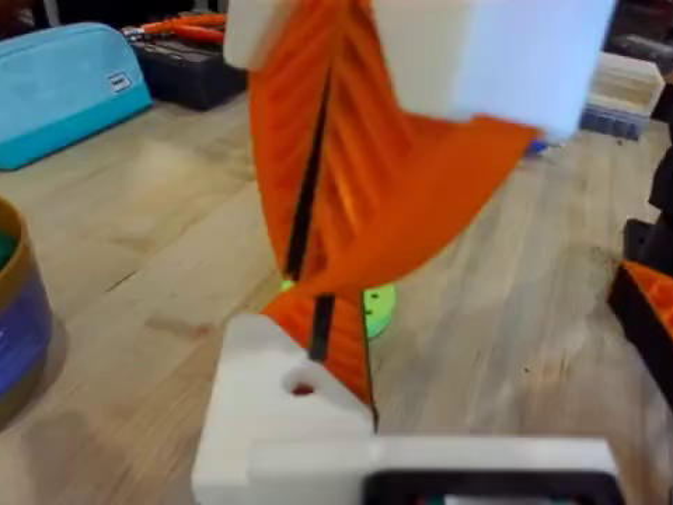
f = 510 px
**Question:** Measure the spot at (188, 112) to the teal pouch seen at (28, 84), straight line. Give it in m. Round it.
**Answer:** About 0.18 m

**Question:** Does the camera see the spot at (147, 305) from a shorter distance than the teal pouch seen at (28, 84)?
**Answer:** Yes

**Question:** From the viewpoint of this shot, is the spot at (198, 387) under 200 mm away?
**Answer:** No

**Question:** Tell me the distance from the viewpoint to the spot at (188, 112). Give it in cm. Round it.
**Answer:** About 68 cm

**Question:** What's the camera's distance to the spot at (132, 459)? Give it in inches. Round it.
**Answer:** About 12 in

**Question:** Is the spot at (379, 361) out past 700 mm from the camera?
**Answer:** No

